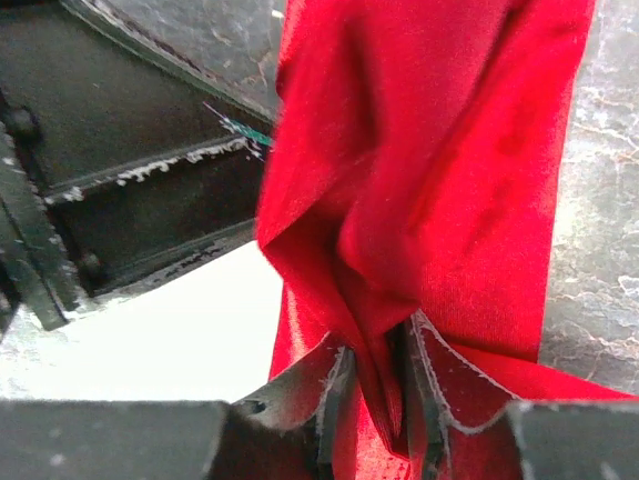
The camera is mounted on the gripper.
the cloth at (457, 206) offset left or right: right by 0.022m
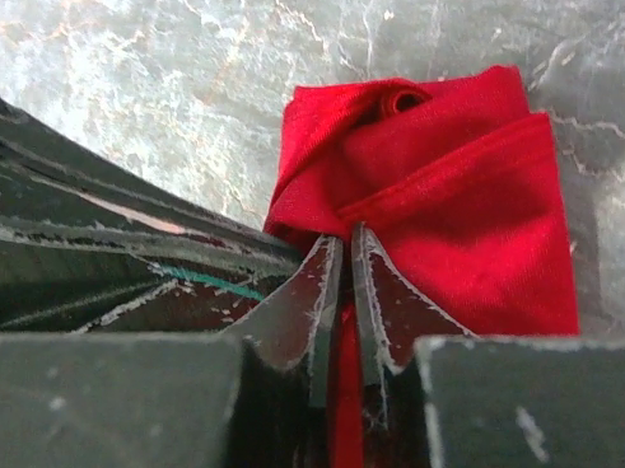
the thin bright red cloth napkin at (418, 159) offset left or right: right by 0.018m
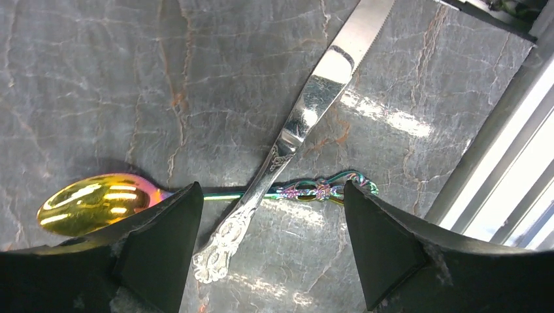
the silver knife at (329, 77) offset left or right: right by 0.033m
